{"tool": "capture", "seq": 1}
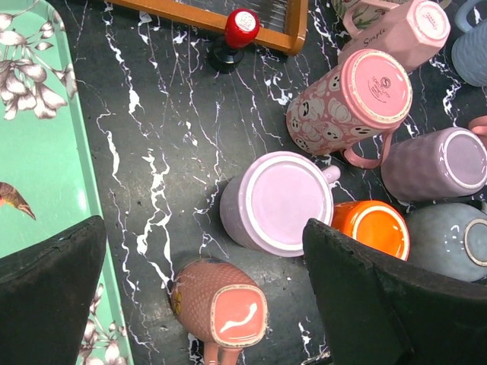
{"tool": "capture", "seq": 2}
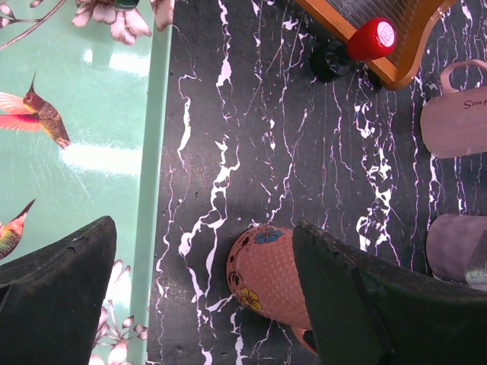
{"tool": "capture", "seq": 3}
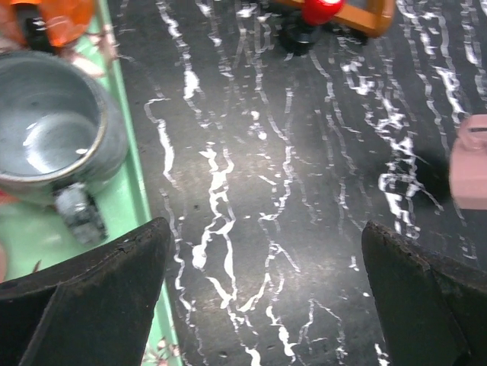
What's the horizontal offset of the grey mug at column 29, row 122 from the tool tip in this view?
Left: 187 millimeters
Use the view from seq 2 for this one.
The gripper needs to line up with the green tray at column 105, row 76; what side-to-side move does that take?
Left: 79 millimeters
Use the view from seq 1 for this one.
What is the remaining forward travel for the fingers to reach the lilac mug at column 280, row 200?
About 107 millimeters
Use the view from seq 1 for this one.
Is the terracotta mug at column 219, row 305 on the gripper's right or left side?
Right
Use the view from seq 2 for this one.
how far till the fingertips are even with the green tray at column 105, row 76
About 150 millimeters
